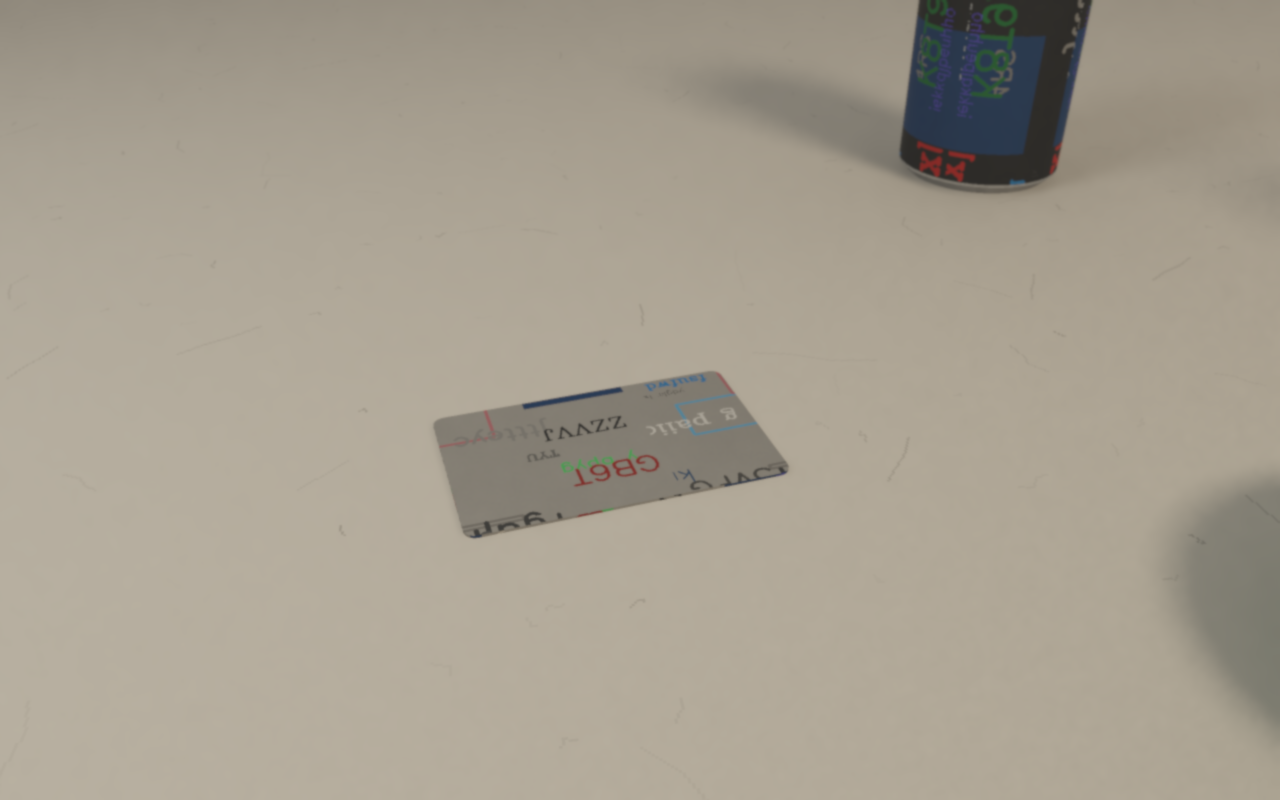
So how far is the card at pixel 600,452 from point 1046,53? approx 0.252 metres
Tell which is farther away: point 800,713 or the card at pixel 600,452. The card at pixel 600,452, it's more distant.
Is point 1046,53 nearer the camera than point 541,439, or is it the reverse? The closer one is point 541,439.
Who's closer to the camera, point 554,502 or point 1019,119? Point 554,502, by the look of it.
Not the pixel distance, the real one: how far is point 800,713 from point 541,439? They're about 0.111 metres apart.
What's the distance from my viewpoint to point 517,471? It's roughly 0.277 metres from the lens.
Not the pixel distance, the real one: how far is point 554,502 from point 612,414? About 0.042 metres, straight-line.
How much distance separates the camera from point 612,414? About 0.300 metres from the camera.
